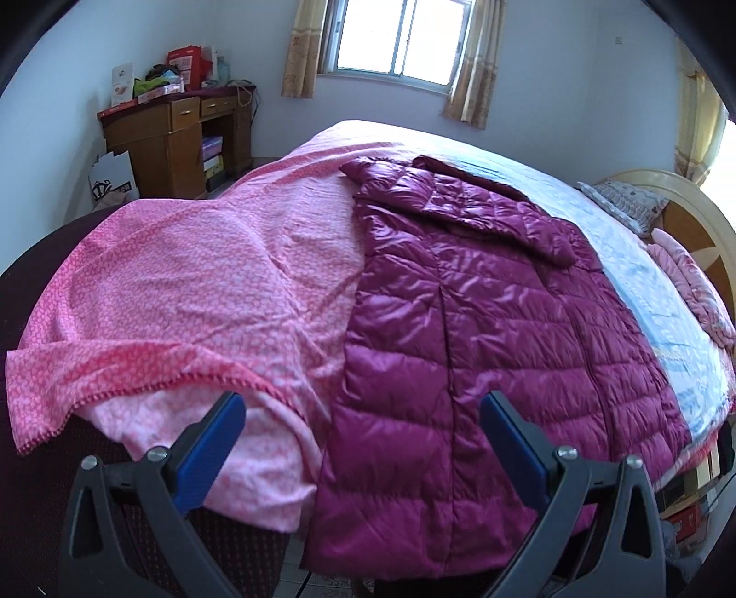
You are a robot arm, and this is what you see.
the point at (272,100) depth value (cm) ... 169.0
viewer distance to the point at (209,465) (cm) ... 7.3
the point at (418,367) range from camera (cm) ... 17.4
